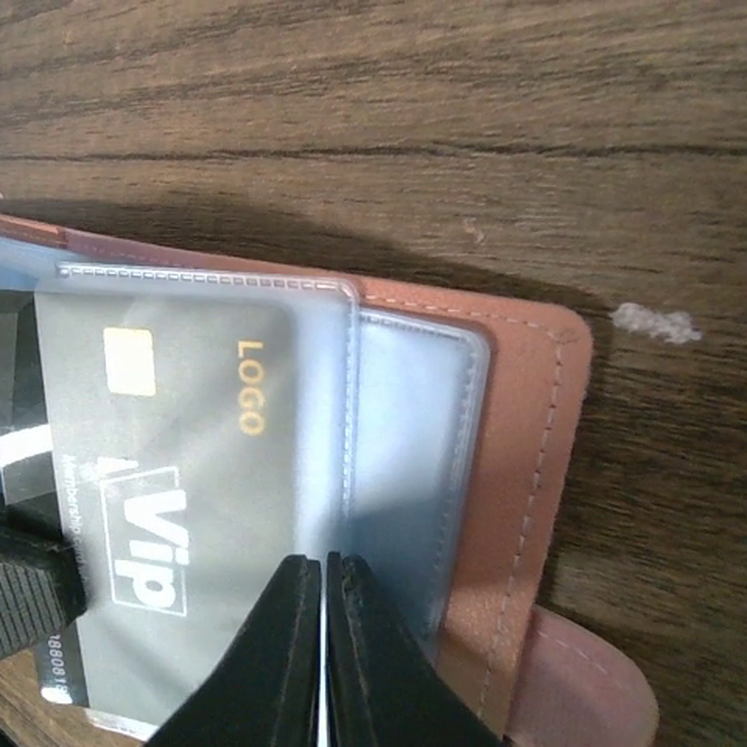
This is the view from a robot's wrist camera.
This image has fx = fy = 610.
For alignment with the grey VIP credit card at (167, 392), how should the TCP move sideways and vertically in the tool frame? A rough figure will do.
Left by 0.03 metres / up by 0.03 metres
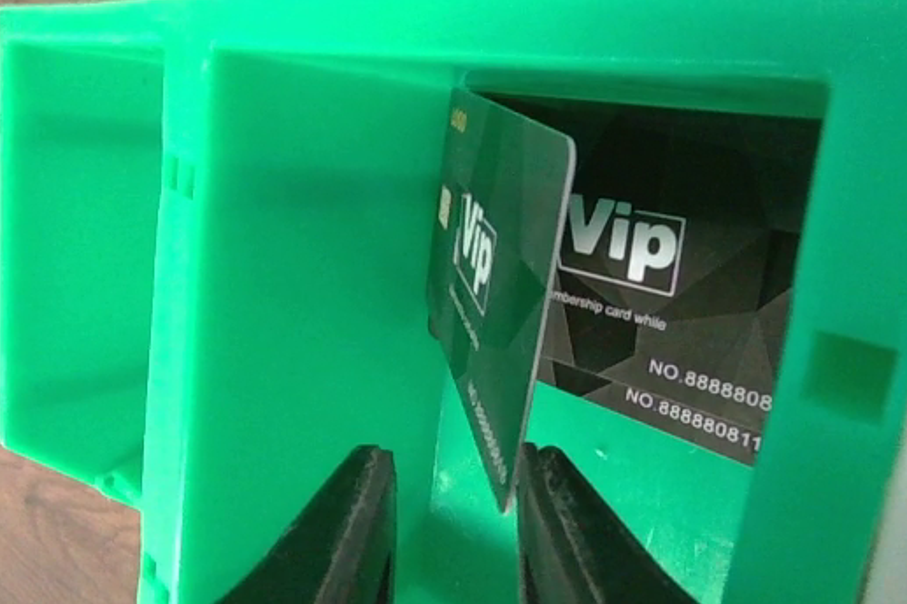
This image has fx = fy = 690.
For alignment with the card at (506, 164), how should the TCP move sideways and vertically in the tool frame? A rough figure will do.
Right by 0.01 metres / up by 0.04 metres
